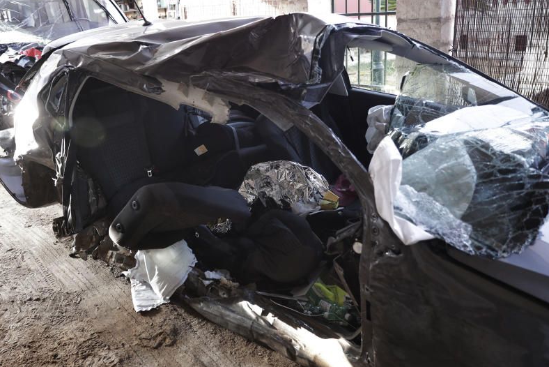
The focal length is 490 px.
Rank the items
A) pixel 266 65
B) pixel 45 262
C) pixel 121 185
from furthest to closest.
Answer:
pixel 45 262 → pixel 121 185 → pixel 266 65

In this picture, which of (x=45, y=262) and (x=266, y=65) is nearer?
(x=266, y=65)

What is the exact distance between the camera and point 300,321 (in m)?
2.12

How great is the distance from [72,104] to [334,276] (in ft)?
5.51

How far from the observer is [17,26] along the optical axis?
490 centimetres

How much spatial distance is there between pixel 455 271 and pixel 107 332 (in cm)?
198

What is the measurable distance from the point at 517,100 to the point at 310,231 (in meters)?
1.22

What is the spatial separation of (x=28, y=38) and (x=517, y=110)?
180 inches

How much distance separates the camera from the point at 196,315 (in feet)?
9.11

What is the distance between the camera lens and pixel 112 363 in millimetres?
2429

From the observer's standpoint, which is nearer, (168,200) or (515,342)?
(515,342)

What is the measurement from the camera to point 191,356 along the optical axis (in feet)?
8.12

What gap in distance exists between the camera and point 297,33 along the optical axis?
1.88 metres

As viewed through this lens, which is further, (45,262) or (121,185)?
(45,262)

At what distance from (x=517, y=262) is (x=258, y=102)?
3.47 feet

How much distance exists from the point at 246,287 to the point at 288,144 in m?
1.19

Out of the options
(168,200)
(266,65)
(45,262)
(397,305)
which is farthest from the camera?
(45,262)

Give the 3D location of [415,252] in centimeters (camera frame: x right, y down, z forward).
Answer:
(43, 21, 151)

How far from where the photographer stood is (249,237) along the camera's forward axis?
269cm

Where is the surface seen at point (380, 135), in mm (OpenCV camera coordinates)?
(454, -206, 2128)

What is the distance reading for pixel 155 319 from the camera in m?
2.74

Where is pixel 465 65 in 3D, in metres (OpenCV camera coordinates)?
(1.02, -0.63, 2.65)

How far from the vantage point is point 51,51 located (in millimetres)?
2740
